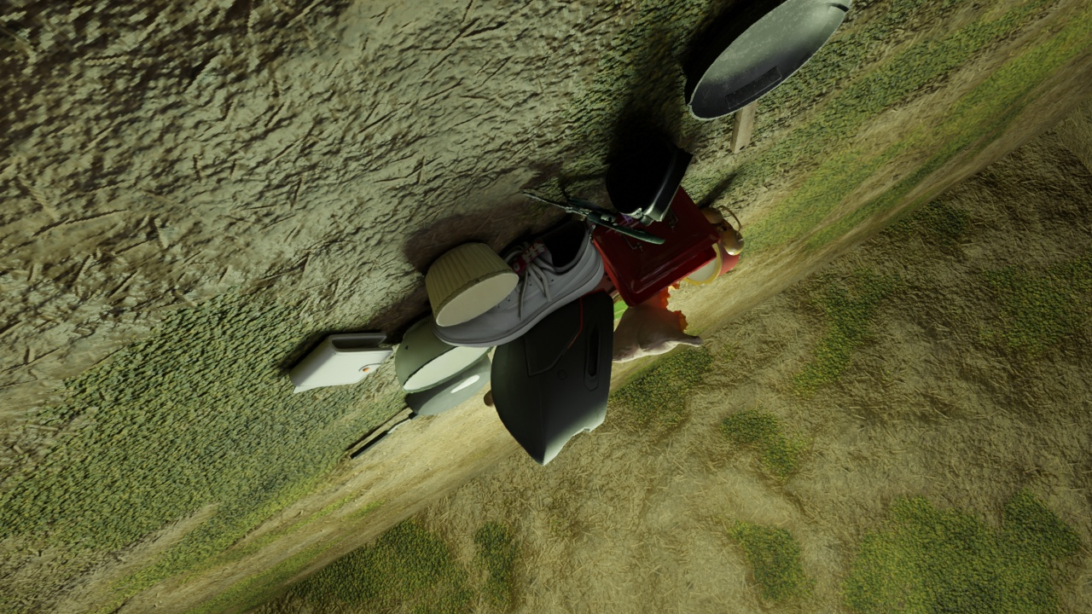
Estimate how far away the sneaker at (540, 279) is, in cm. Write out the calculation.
Edge pixels: (440, 340), (594, 245)
True size across the line of sight ~ 24.2 cm
Apparent size = sqrt((594 - 440)**2 + (340 - 245)**2) = 181 px
Focal length ~ 780 px
Depth = focal length * true size / apparent size = 780 * 24.2 / 181 = 104.3 cm
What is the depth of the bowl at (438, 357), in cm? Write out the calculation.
Edge pixels: (407, 392), (484, 347)
True size across the line of sight ~ 12.9 cm
Apparent size = sqrt((484 - 407)**2 + (392 - 347)**2) = 89 px
Depth = focal length * true size / apparent size = 780 * 12.9 / 89 = 113.1 cm
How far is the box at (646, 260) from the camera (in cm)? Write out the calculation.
Edge pixels: (609, 278), (714, 225)
True size across the line of sight ~ 17.6 cm
Apparent size = sqrt((714 - 609)**2 + (278 - 225)**2) = 118 px
Depth = focal length * true size / apparent size = 780 * 17.6 / 118 = 116.3 cm
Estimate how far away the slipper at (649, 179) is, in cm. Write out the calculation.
Edge pixels: (661, 138), (625, 214)
True size across the line of sight ~ 10.4 cm
Apparent size = sqrt((661 - 625)**2 + (214 - 138)**2) = 84 px
Depth = focal length * true size / apparent size = 780 * 10.4 / 84 = 96.6 cm
